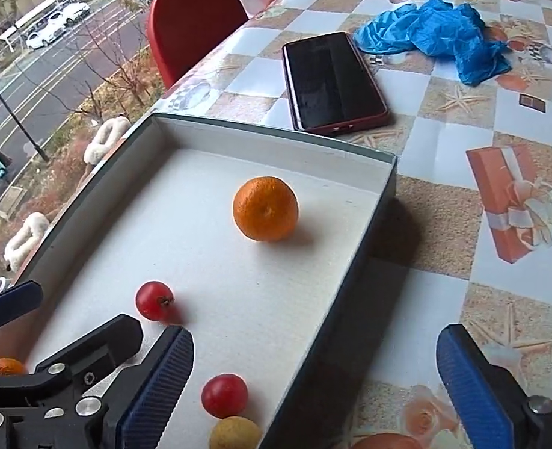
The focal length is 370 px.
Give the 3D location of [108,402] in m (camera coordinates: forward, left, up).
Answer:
(0.079, 0.043, -0.044)

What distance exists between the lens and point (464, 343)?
0.098m

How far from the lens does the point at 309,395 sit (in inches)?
6.66

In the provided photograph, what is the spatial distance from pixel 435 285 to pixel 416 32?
0.266 metres

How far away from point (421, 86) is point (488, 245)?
0.549 feet

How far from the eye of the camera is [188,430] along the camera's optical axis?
16.8cm

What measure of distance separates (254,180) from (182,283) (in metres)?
0.077

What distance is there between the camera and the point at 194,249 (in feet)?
0.779

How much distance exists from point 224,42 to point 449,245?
36.5 centimetres

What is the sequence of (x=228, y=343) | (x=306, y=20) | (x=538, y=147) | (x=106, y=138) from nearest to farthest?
(x=228, y=343), (x=538, y=147), (x=306, y=20), (x=106, y=138)

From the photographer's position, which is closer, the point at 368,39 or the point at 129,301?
the point at 129,301

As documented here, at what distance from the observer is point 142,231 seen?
260 millimetres

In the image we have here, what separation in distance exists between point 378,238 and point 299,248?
4.7 centimetres

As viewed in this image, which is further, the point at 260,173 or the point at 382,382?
the point at 260,173

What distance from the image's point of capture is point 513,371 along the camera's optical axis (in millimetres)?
145

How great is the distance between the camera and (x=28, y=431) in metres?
0.070

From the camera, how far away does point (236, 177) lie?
26.8cm

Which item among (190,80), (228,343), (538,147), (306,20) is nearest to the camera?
(228,343)

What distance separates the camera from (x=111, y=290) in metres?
0.235

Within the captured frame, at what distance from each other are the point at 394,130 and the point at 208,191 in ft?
0.476

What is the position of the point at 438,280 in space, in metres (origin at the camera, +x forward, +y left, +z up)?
(0.187, -0.088, -0.030)

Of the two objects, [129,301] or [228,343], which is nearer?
[228,343]

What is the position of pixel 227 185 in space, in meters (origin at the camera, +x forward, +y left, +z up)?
(0.266, 0.035, 0.028)
